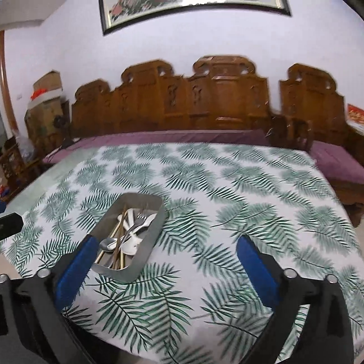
Input: Let me know the depth of the chopsticks seen at x=119, y=238. [metres]
Output: Depth: 0.34 m.
Input: Find which of point x=77, y=147 and point x=195, y=74 lies farther from the camera.
Output: That would be point x=77, y=147.
Input: Is the gap between the camera and point x=31, y=168 smaller than 1 m?
Output: No.
Input: Do you think point x=206, y=141 or point x=177, y=127 is closer to the camera?
Output: Closer: point x=206, y=141
Input: Determine whether point x=191, y=113 or point x=91, y=312 is closer to the camera.
Output: point x=91, y=312
